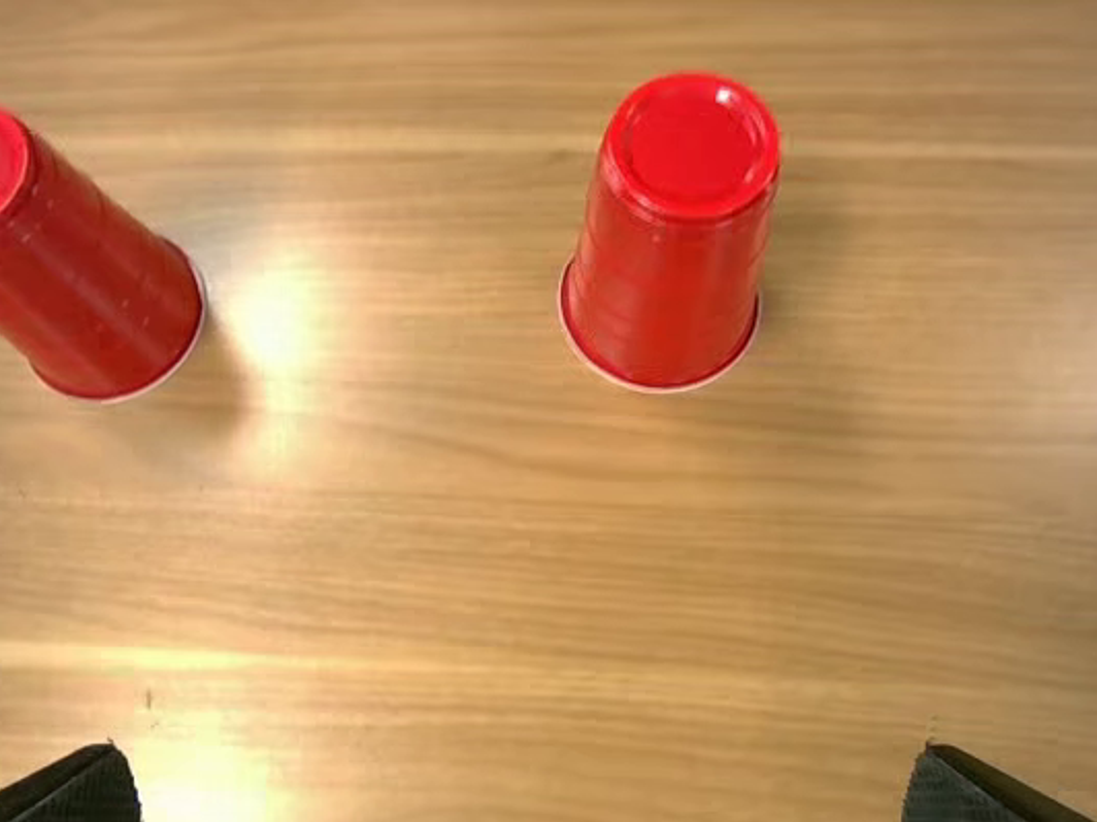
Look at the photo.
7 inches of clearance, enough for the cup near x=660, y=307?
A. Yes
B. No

A

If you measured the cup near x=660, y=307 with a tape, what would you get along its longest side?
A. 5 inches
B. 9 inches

A

